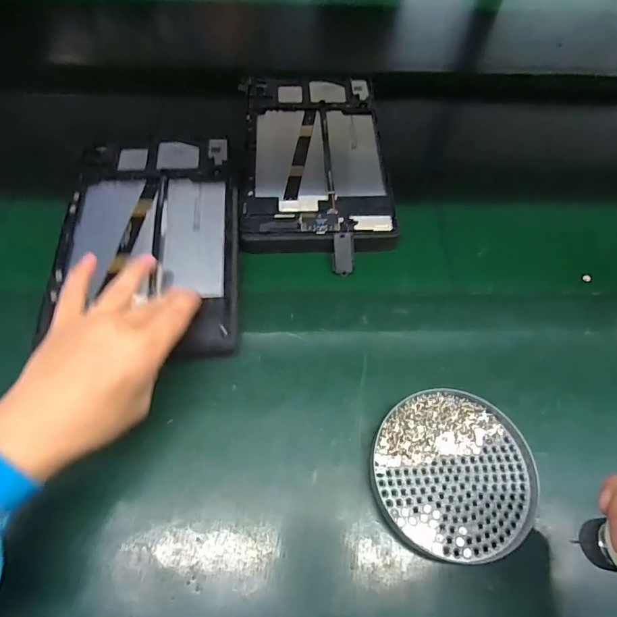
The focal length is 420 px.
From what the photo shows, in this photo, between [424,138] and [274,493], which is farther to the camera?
[424,138]

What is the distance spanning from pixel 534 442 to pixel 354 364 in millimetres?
150

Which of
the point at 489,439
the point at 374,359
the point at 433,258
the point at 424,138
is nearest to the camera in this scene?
the point at 489,439

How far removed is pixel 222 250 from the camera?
1.223ft

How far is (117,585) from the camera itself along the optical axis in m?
0.269

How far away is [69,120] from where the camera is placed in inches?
35.98

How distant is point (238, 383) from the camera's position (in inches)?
13.42

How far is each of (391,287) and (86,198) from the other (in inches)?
11.76

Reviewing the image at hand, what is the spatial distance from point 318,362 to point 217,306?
95mm

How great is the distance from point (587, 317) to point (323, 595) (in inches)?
12.57

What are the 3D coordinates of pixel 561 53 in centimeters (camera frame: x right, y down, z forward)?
(46.5, -46.9, 77.3)

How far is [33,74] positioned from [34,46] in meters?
0.048

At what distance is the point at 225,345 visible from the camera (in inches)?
13.16

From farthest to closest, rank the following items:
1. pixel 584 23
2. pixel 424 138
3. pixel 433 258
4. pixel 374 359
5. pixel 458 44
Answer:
pixel 424 138, pixel 458 44, pixel 584 23, pixel 433 258, pixel 374 359

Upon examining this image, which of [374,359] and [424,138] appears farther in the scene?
[424,138]

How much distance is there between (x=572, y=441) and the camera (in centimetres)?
32.7

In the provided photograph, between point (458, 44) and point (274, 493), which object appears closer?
point (274, 493)

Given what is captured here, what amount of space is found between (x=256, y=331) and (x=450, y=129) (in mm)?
852

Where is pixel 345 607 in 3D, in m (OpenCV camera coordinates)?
(0.024, 0.193, 0.271)

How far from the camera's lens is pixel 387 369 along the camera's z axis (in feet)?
1.161

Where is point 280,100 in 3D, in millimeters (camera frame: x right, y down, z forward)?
(-33, -245, 493)

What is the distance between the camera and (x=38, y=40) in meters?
0.784

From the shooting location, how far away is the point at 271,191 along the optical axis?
0.424 m
